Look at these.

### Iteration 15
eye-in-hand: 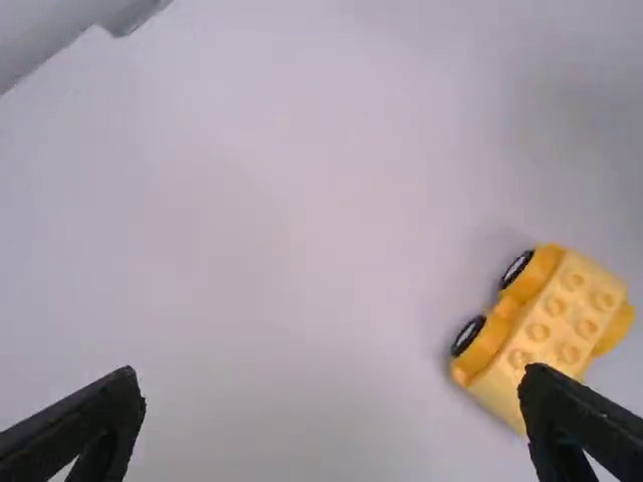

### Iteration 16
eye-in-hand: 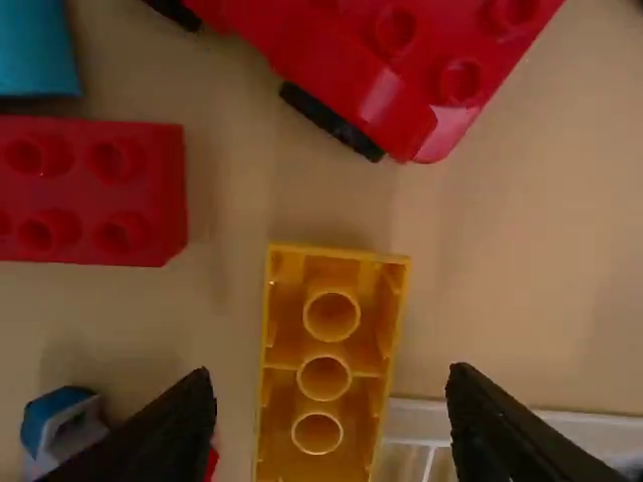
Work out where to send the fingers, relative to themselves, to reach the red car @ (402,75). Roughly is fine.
1 cm to the right, 7 cm up and 1 cm forward.

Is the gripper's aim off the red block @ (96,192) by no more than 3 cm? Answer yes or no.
No.

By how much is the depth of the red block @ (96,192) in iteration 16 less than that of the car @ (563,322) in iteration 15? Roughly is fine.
10 cm.

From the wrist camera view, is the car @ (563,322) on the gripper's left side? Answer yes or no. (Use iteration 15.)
No.

